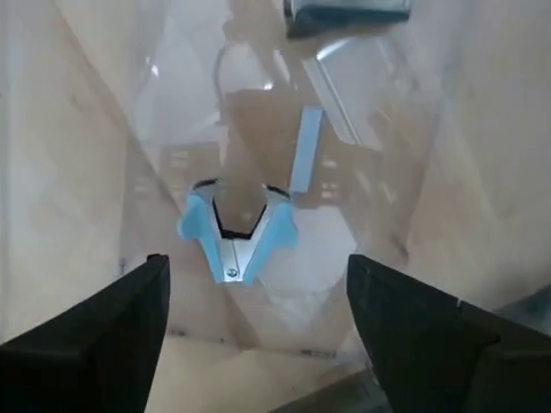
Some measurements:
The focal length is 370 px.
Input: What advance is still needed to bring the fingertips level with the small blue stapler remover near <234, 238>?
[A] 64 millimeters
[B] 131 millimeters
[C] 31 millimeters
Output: A
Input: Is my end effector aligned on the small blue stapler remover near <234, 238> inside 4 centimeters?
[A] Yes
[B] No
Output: A
